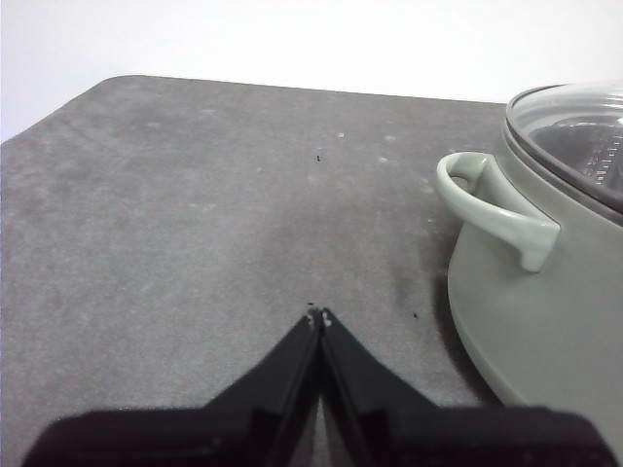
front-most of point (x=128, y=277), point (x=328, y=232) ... point (x=128, y=277)
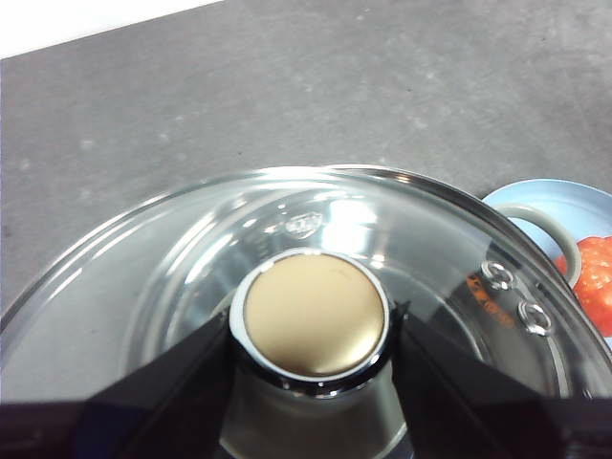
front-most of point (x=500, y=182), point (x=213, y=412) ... point (x=213, y=412)
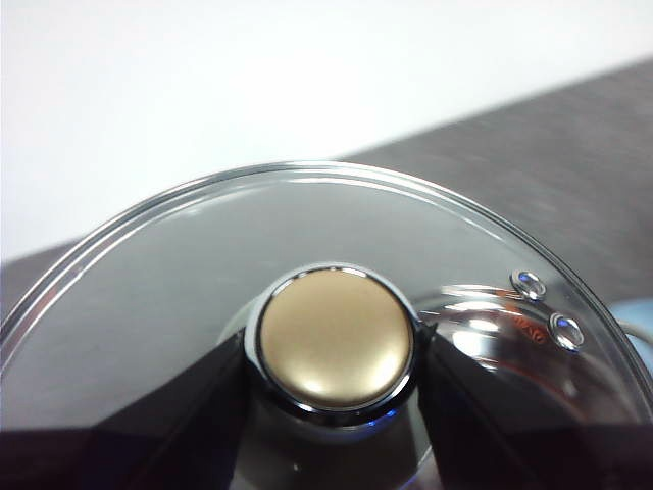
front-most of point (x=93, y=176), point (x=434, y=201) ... point (x=434, y=201)
